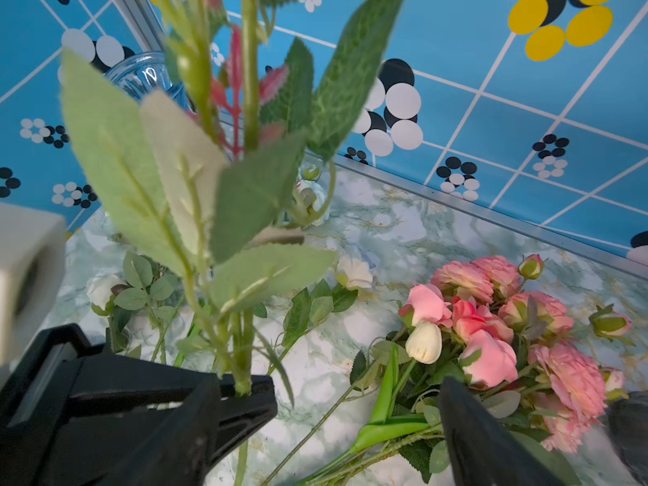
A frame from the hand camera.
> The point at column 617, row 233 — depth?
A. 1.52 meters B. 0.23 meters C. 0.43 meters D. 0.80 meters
C.
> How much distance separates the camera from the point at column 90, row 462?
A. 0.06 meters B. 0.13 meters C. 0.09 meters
C.
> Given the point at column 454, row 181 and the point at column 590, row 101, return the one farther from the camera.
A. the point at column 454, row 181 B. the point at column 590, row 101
A.
